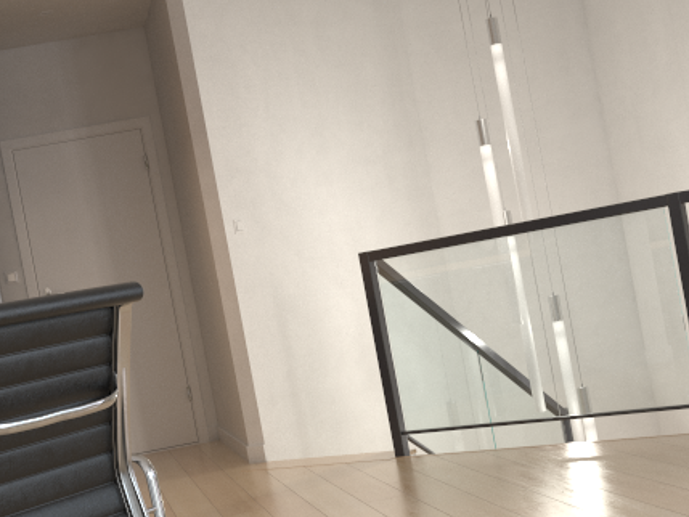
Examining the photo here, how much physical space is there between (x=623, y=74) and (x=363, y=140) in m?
1.74

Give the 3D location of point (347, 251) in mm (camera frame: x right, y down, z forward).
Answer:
(15, -41, 8516)

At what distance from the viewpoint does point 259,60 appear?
26.5 ft

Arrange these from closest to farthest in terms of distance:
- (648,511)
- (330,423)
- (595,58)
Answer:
(648,511) → (330,423) → (595,58)

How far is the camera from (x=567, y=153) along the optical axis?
9.65 metres

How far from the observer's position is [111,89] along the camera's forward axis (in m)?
9.07

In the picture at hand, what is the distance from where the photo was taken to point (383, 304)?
22.8ft

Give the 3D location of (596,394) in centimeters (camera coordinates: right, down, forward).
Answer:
(109, 60, 633)

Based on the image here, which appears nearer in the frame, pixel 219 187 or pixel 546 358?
pixel 546 358

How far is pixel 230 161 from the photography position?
7707 millimetres

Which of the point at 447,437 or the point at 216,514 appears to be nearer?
the point at 216,514

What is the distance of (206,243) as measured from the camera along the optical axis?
786 cm

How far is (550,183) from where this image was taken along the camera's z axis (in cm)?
962

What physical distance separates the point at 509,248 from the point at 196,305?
3.08 meters

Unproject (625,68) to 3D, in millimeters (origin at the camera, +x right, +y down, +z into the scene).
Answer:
(1753, -1190, 9229)

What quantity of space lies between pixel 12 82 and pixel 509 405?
413 centimetres

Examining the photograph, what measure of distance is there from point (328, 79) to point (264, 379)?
2.01 metres

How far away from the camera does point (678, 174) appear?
28.7ft

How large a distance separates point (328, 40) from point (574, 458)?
11.9 feet

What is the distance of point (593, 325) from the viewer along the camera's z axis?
248 inches

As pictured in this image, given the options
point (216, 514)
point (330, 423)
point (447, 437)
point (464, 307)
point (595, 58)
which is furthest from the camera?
point (595, 58)

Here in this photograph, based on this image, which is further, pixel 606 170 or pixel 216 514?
pixel 606 170

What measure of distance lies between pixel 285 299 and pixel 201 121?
110cm
